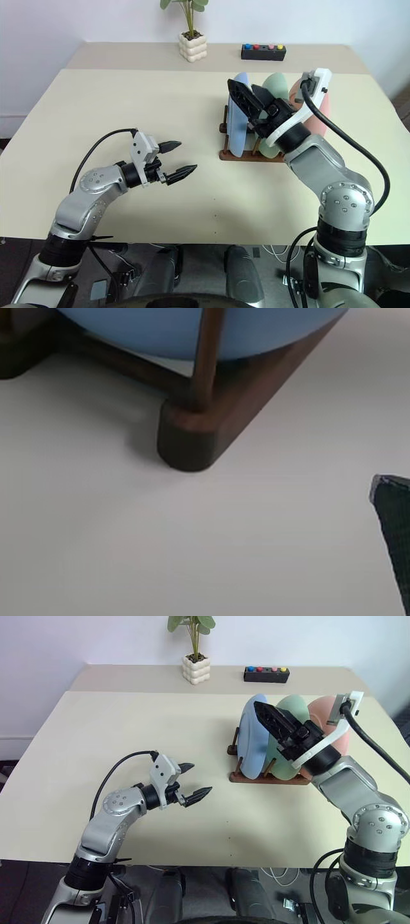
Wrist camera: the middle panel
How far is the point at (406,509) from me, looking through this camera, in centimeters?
9.6 centimeters.
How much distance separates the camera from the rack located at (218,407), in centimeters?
20.5 centimeters.
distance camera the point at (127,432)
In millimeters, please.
219 millimeters.
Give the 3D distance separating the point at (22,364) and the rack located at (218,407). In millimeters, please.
90 millimeters.
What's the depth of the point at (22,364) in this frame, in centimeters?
23.5 centimeters.
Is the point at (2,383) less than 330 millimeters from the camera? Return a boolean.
True
